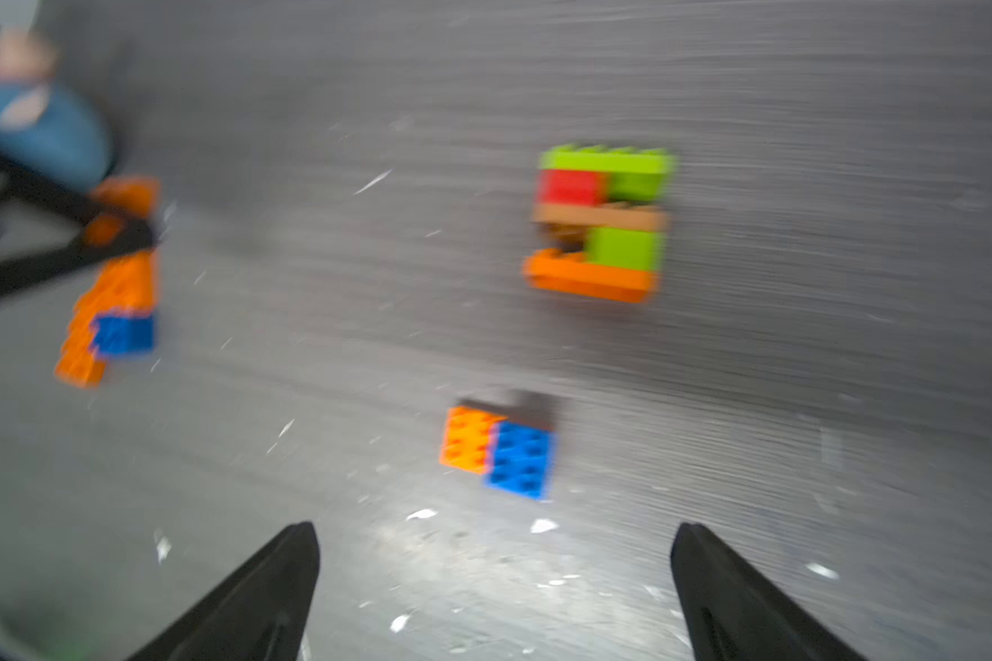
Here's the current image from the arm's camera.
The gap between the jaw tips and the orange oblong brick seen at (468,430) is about 13.0 cm.
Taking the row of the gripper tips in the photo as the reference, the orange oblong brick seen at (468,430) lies above it.
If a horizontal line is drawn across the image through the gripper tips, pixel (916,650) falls below it.
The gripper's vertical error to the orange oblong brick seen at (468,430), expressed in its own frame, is 6.3 cm down.
